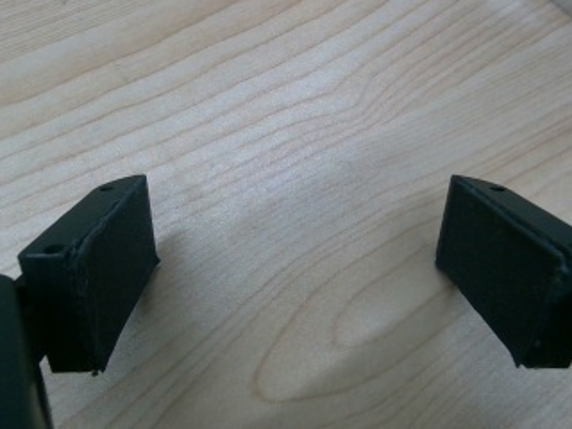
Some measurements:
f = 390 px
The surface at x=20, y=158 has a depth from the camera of 11.3 cm.
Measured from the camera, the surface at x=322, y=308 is 10.0 cm away.
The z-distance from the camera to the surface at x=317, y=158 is 11.8 cm.
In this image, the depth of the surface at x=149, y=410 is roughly 8.8 cm.
